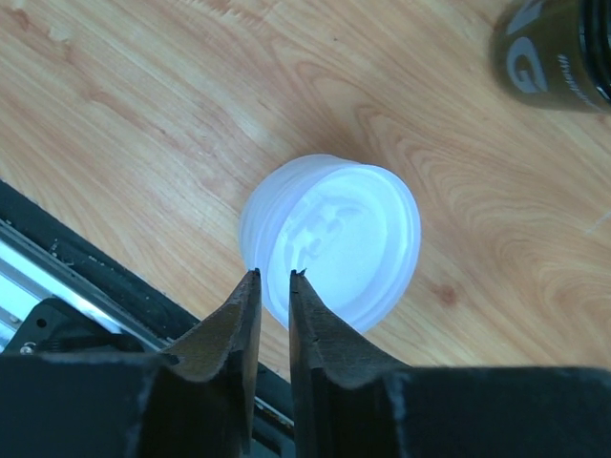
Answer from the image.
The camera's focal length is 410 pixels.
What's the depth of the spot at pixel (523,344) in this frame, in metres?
0.289 metres
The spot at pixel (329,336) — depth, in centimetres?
9.0 centimetres
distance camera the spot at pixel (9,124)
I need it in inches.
9.2 inches
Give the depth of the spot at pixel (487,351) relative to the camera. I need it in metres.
0.288 metres
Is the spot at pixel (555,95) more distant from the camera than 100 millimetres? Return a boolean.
true
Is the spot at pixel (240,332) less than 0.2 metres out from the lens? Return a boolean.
true
